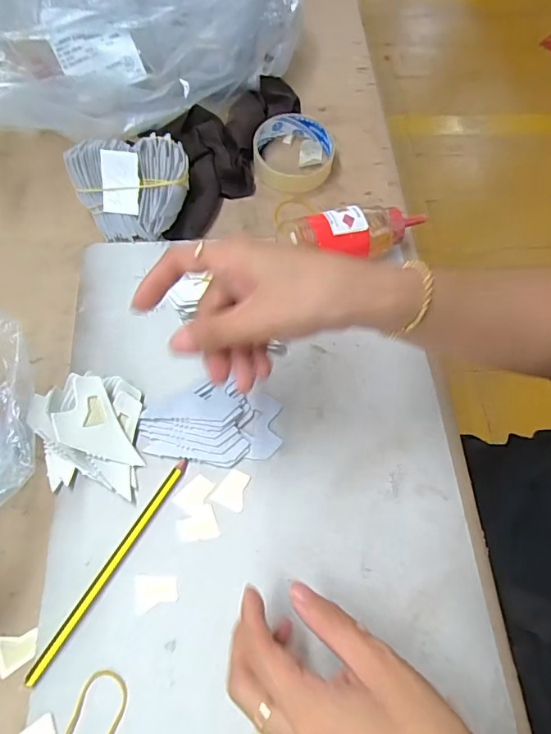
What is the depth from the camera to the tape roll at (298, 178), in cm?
50.8
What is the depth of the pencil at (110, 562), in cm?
34.0
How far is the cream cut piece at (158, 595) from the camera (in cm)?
33.3
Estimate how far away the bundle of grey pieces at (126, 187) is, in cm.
45.1
